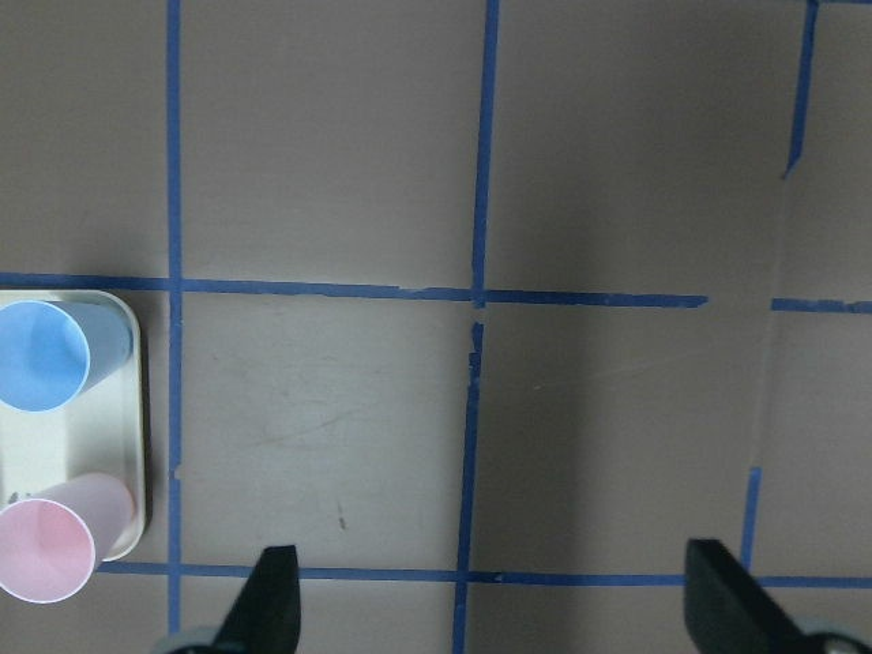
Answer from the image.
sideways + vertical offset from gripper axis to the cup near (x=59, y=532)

left: 30.0 centimetres; down: 12.9 centimetres

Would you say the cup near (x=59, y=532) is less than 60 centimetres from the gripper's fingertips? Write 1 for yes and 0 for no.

1

